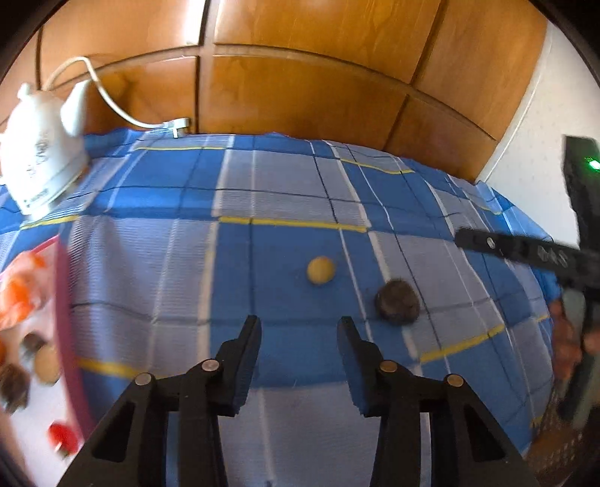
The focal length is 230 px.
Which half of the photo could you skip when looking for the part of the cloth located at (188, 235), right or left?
right
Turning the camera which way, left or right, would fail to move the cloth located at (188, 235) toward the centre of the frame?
right
